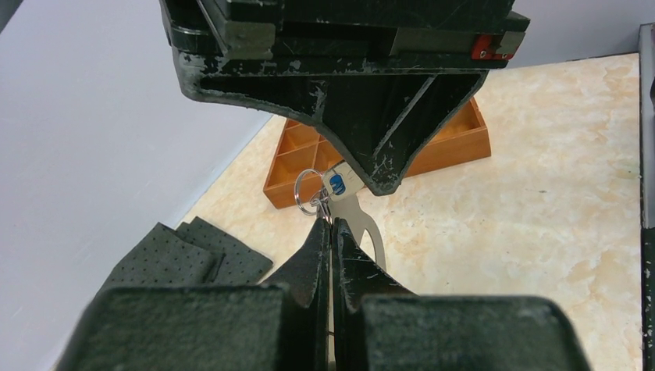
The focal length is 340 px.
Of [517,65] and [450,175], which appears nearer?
[450,175]

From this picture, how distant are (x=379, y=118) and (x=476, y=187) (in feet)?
1.15

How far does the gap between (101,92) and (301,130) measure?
36.0 cm

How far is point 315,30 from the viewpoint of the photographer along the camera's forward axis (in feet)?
0.27

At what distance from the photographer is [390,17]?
3.07 inches

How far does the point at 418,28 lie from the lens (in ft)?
0.28

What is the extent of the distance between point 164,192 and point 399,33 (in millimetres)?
706

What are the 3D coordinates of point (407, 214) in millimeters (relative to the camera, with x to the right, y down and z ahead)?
(108, 39, 452)

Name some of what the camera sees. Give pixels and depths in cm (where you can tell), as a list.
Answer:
- keyring (351, 208)
- blue-headed key (336, 183): 15.8 cm

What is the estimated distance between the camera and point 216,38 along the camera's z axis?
0.07 metres

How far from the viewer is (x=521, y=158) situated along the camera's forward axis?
0.43 meters

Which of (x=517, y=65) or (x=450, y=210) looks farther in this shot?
(x=517, y=65)

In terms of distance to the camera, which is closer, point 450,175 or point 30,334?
point 450,175

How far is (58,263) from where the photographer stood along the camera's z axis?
565 mm

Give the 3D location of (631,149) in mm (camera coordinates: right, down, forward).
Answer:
(350, -41, 378)

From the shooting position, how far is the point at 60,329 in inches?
22.57

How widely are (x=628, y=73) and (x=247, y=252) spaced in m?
0.60

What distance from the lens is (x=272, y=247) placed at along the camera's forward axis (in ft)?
1.71
